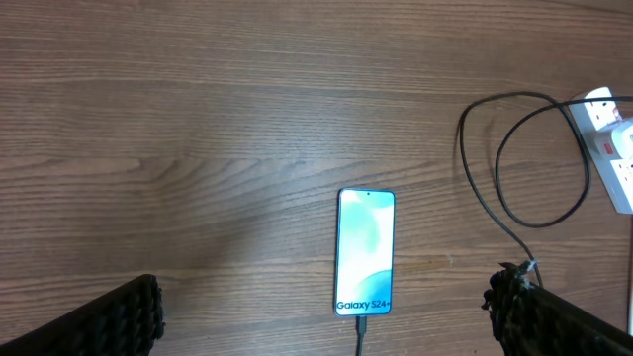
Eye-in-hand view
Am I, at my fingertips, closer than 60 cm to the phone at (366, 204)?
Yes
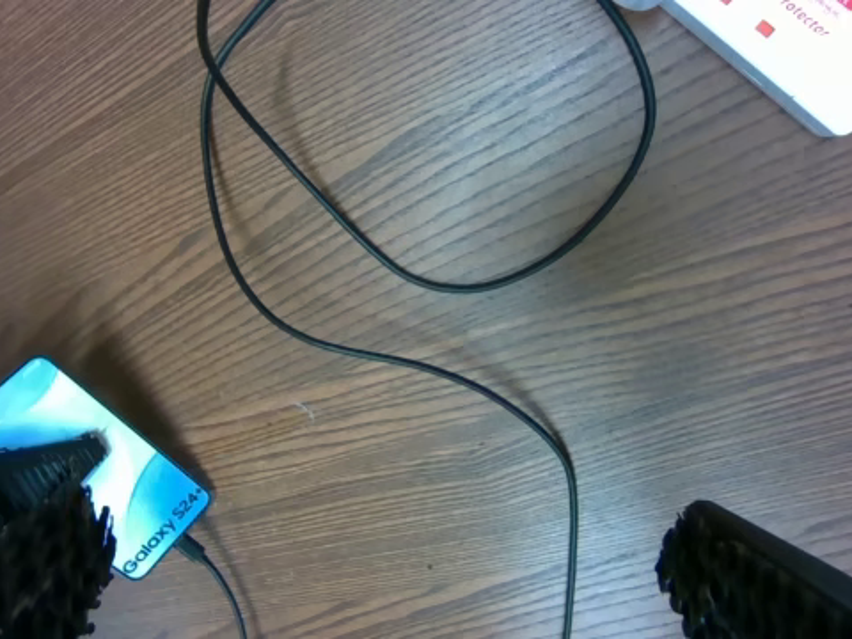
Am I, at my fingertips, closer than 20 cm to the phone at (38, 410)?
No
